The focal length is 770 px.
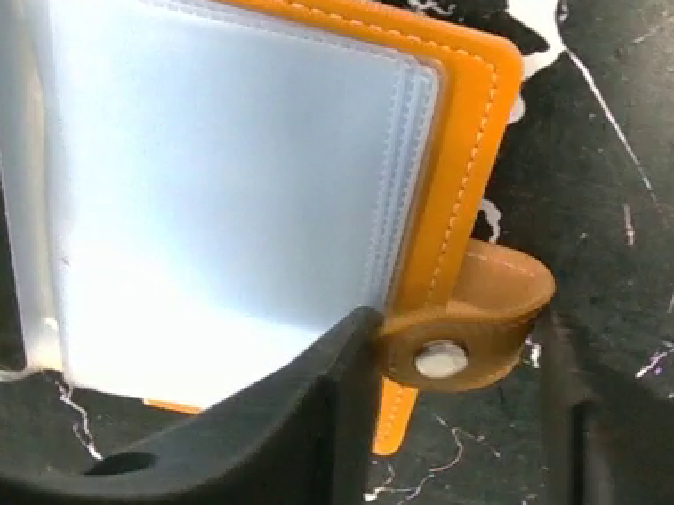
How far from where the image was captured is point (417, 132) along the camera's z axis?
0.12m

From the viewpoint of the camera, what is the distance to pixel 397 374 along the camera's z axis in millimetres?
143

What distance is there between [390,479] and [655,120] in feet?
0.39

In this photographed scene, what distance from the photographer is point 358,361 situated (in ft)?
0.40

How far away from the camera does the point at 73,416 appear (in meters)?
0.20

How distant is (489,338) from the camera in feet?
0.45

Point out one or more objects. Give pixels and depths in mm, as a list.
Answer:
- pale blue credit card [223, 173]: 137 mm

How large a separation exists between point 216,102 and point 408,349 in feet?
0.17

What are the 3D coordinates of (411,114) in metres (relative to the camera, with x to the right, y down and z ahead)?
(0.012, -0.022, 0.123)

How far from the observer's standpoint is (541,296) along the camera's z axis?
141mm

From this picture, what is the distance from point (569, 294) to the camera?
0.499 feet

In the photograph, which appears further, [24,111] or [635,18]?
[24,111]

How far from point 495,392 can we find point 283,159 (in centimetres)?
7.6

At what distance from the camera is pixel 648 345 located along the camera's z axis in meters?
0.16

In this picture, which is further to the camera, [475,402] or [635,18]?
[475,402]

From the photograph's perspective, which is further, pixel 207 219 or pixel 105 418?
pixel 105 418

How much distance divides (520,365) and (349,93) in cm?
7.6

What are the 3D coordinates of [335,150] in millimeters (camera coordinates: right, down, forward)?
(0, -17, 130)
